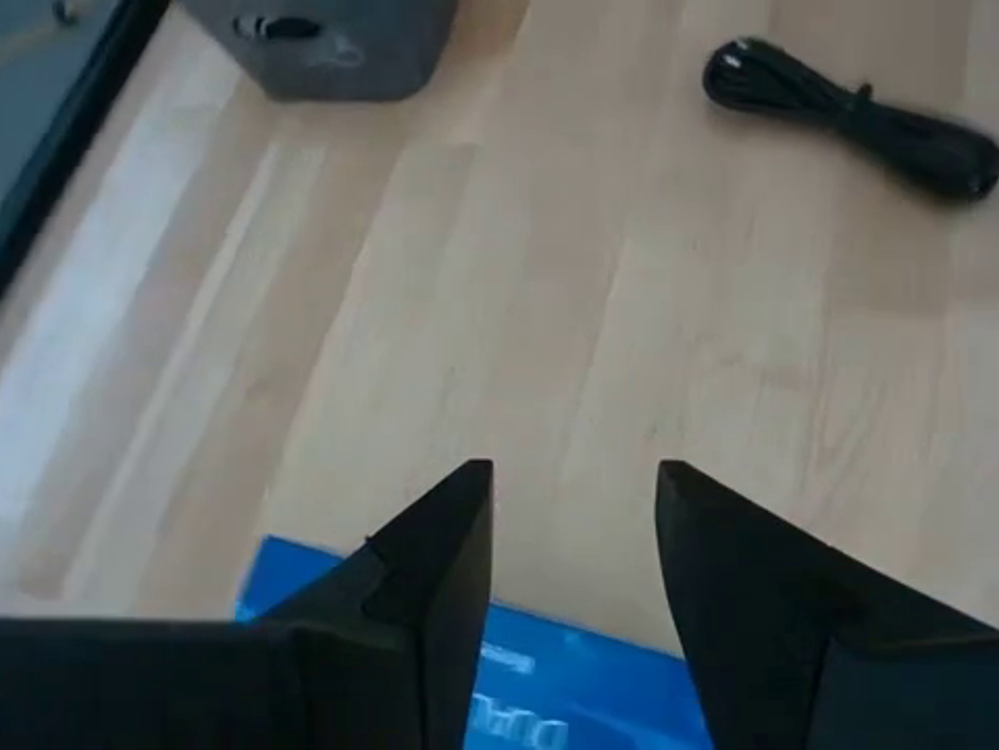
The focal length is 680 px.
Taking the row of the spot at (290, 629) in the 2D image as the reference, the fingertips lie above it.
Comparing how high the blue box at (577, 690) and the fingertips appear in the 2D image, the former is lower.
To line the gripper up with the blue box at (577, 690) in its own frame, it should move 1.1 cm right and 10.1 cm down.
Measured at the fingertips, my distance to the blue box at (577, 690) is 11.9 cm.
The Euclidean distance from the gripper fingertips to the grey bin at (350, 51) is 36.0 cm.
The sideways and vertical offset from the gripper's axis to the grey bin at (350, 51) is 10.2 cm left and 10.2 cm up.
